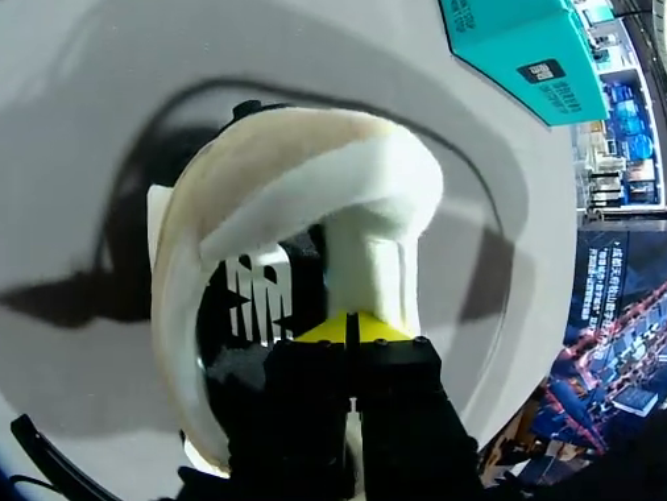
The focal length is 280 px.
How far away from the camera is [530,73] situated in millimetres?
222

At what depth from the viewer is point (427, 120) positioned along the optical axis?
0.680ft

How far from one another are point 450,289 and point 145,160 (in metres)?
0.25

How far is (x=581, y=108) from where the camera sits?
27.5cm

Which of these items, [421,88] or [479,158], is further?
[479,158]

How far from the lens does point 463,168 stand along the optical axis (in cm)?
23.6

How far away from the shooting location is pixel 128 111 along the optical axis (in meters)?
0.10

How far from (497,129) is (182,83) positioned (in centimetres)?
32.7

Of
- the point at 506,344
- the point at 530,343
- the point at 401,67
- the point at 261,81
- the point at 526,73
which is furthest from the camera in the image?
the point at 530,343

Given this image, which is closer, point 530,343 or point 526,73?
point 526,73

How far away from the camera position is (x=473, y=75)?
24.3cm

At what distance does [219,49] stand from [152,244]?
4.52 inches

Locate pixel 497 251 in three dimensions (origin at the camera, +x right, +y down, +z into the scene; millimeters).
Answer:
(188, 6, 284)

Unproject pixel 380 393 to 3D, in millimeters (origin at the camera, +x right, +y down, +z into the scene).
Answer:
(12, 41, 71)

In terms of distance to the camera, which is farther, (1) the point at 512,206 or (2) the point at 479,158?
(1) the point at 512,206

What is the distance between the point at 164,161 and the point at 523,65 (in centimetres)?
35.5

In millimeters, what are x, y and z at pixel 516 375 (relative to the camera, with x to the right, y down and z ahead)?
(311, 234, 382)

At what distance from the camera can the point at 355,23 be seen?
0.16m

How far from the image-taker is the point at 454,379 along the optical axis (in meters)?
0.27

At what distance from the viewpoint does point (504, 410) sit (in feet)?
1.27

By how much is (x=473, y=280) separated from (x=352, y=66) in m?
0.23

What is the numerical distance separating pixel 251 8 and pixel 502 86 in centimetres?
32.5

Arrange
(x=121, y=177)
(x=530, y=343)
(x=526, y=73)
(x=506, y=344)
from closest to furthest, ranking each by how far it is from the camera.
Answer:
(x=121, y=177)
(x=526, y=73)
(x=506, y=344)
(x=530, y=343)
